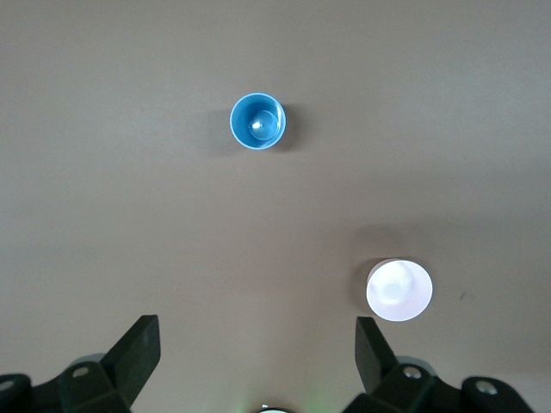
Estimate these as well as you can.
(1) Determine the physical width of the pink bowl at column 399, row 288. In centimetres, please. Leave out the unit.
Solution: 12.3
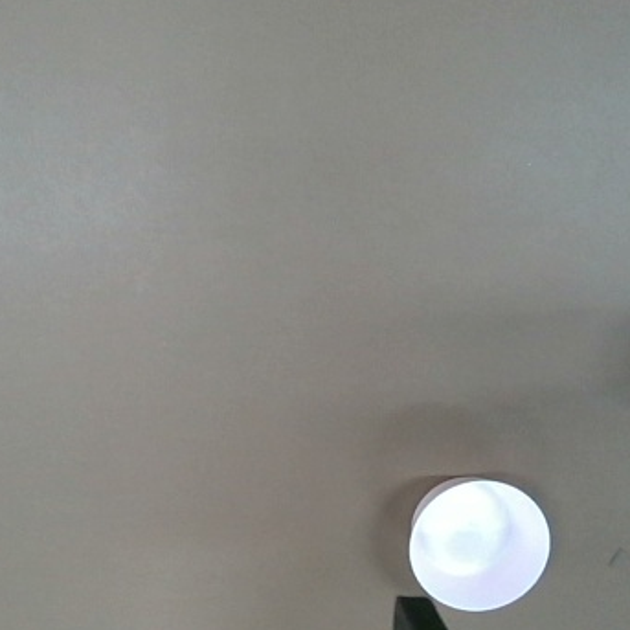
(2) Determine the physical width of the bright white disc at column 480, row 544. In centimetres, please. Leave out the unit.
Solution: 12.2
